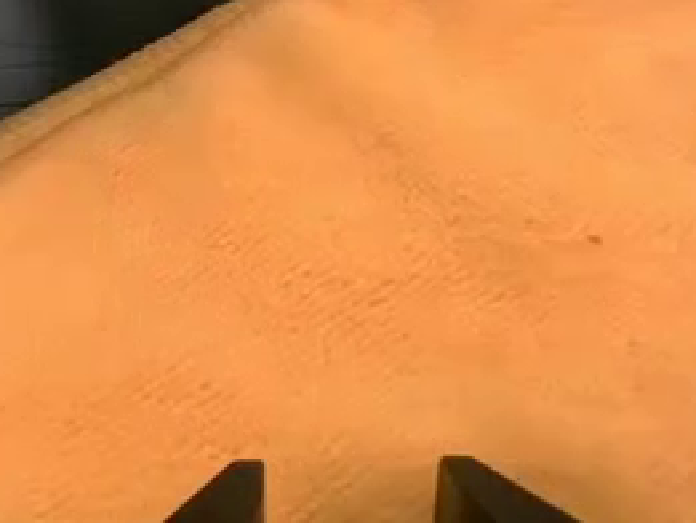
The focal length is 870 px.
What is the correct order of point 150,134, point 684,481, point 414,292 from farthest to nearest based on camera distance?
1. point 150,134
2. point 414,292
3. point 684,481

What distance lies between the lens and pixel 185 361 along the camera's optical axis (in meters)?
0.14

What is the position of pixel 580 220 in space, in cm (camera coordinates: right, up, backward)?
(3.6, 0.6, -14.0)

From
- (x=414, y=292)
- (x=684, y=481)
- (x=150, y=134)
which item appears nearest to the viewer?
(x=684, y=481)

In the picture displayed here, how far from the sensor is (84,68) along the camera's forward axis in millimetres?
195

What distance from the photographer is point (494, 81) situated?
0.16 metres

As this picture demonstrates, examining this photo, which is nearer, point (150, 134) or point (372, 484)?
point (372, 484)

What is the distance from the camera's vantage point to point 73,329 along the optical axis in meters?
0.14

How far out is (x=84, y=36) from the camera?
7.98 inches

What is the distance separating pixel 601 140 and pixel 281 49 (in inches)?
2.47

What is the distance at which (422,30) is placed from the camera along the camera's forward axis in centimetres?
17.4

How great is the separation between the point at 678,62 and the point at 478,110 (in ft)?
0.12

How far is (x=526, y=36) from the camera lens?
169mm

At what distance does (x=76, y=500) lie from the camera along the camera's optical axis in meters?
0.12

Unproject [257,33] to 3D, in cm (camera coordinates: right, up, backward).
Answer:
(-1.9, 4.5, -17.6)

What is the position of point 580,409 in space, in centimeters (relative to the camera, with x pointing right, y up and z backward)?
(3.2, -2.1, -12.1)

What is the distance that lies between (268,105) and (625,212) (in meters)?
0.07

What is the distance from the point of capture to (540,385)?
124mm

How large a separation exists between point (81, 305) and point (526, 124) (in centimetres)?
8.2

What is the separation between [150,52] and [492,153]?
0.08 metres

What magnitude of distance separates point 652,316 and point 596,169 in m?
0.03

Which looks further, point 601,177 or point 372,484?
point 601,177

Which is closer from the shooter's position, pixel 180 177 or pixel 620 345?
pixel 620 345
